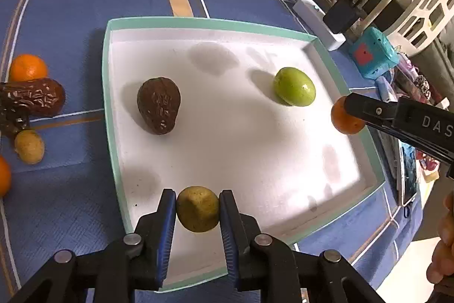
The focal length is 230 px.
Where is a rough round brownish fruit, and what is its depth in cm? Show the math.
Pixel: (198, 209)
Edge pixels: (198, 185), (198, 233)
Size in the image = 233 - 185 = 48 px
Actual size: about 2.4 cm
Depth = focal length * actual size / size in the image = 230 * 2.4 / 48 = 11.5 cm
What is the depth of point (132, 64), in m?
0.20
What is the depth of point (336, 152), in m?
0.23
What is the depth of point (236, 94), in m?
0.22
